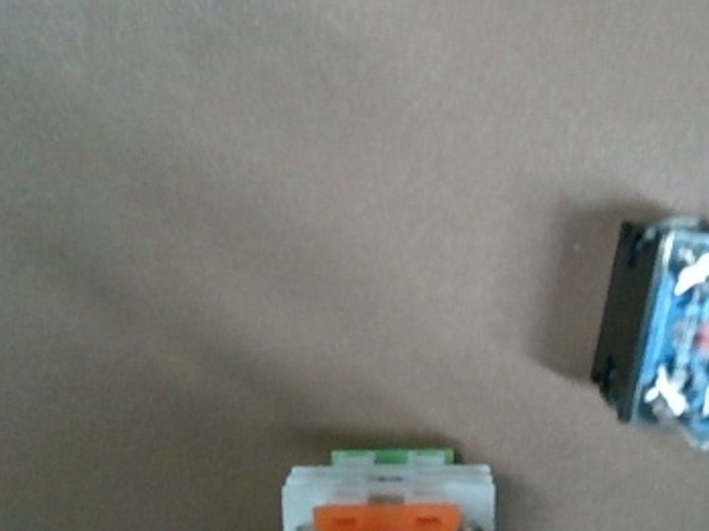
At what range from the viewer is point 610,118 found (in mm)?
138

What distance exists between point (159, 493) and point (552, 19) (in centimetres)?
11.3

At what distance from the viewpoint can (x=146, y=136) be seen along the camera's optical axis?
14.4 cm

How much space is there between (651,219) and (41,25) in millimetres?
111

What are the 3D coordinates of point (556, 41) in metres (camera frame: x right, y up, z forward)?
(0.035, 0.039, 0.137)

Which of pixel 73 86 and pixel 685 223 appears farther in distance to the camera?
pixel 73 86

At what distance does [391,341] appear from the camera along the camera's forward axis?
0.477 feet

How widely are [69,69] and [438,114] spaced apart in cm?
6.4

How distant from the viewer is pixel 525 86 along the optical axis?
0.139m

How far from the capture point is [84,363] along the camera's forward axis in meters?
0.149

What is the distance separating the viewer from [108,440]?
151 mm

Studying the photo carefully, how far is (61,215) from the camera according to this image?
5.75 inches

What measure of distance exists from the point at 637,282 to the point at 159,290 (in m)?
0.084

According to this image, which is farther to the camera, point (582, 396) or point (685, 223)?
point (582, 396)

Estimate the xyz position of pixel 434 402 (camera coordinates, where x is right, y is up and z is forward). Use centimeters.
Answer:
(1.5, -2.6, 14.6)

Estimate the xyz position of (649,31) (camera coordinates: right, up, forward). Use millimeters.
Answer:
(52, 41, 136)

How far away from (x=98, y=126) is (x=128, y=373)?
0.044 meters

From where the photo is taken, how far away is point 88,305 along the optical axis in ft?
0.485

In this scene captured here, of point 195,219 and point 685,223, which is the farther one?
point 195,219

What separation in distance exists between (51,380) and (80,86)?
0.053 metres

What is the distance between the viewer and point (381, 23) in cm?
13.9
